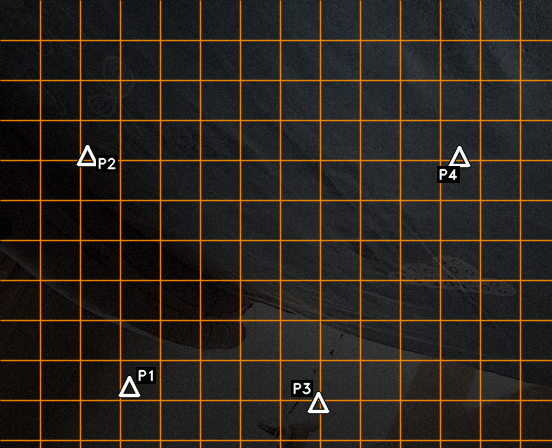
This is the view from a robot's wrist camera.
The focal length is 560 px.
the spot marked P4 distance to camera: 31.6 centimeters
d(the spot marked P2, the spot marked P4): 55.7 centimeters
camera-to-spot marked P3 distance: 160.0 centimeters
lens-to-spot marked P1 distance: 212.8 centimeters
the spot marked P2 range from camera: 73.3 centimeters
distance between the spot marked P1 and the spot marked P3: 88.4 centimeters
